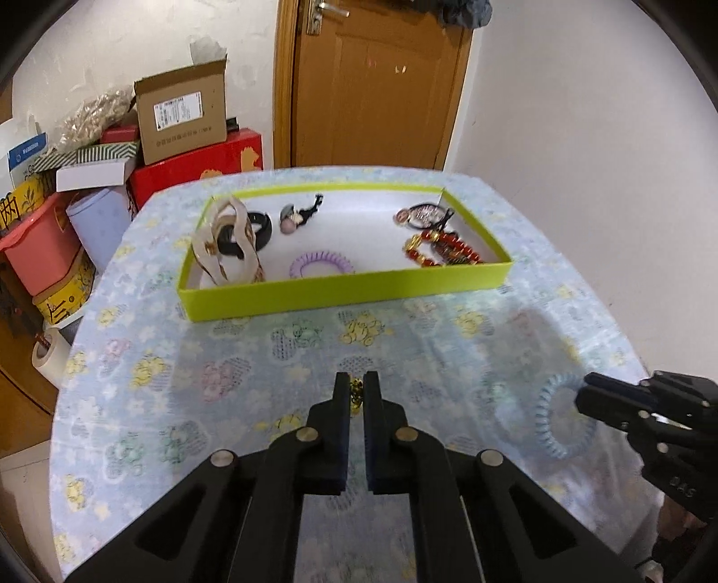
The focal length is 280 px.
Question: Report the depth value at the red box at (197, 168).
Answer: 59.8 cm.

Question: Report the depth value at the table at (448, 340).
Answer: 19.7 cm.

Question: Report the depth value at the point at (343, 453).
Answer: 7.5 cm.

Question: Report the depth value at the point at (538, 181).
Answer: 96.4 cm.

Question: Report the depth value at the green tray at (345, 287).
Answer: 19.5 cm.

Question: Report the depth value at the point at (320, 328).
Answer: 19.3 cm.

